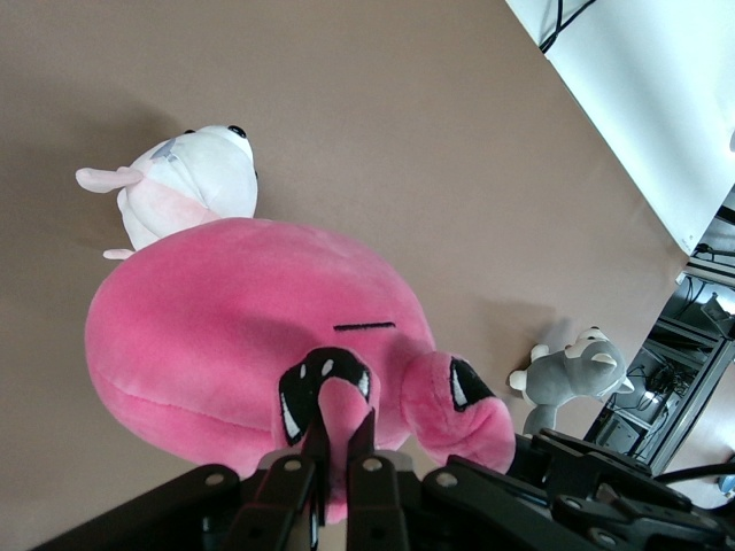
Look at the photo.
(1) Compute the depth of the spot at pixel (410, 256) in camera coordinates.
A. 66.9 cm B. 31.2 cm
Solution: A
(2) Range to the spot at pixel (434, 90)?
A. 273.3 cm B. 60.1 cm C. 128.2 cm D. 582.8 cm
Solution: B
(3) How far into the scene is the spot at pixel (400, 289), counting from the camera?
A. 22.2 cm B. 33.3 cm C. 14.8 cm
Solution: A
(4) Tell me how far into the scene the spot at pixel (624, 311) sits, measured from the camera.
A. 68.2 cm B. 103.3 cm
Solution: B
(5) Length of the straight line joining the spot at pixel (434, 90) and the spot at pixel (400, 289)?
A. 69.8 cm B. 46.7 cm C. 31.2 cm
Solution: B
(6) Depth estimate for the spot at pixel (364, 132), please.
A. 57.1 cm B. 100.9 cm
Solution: A
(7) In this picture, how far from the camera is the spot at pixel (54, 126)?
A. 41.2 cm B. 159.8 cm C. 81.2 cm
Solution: A
